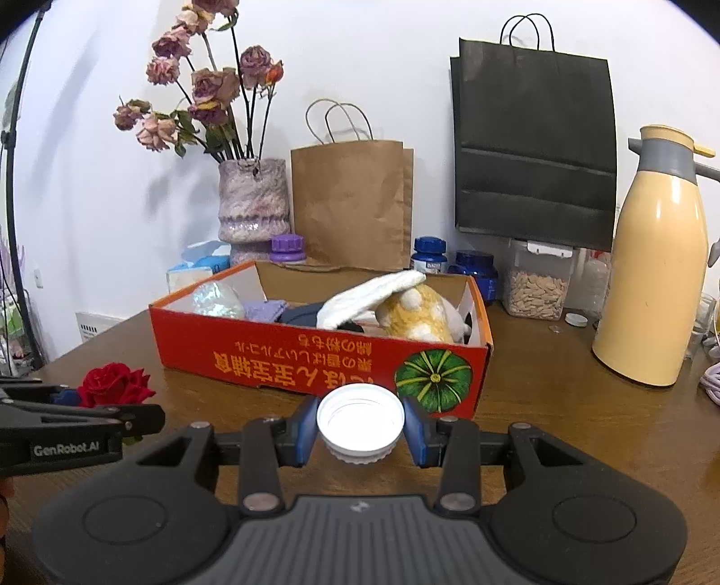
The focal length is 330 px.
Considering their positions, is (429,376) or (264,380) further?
(264,380)

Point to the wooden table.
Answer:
(563, 428)

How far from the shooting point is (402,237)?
0.552 m

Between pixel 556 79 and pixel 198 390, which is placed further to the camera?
pixel 556 79

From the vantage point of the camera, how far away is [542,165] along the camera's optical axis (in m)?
0.394

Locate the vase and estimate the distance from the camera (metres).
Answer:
(253, 200), 0.507 metres

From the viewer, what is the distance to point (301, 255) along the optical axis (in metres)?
0.537

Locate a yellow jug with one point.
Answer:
(653, 279)

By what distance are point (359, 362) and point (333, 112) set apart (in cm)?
51.0

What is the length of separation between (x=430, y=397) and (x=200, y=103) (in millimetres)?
498

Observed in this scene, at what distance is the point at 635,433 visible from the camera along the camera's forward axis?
0.219 metres

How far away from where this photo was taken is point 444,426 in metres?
0.097

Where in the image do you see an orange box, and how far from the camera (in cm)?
(315, 360), 26.4 cm

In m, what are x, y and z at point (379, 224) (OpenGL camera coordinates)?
(0.029, 0.160, -0.518)

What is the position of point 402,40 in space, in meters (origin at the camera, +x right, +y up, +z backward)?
(0.077, 0.524, -0.446)

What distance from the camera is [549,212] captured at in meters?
0.411

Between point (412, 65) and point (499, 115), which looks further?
point (412, 65)

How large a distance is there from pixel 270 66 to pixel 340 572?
54.1 cm

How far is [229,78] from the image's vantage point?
1.201ft

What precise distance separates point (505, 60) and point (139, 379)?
59.2 centimetres

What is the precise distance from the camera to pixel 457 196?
0.443 metres
